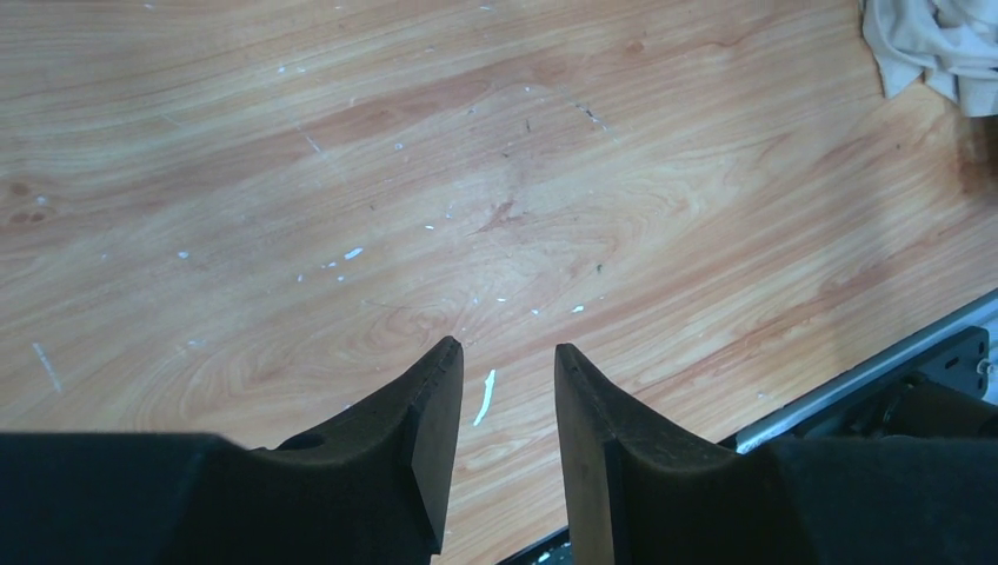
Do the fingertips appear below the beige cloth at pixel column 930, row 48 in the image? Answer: yes
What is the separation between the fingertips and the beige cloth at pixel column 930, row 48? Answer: 0.335 m
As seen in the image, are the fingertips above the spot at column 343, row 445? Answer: yes
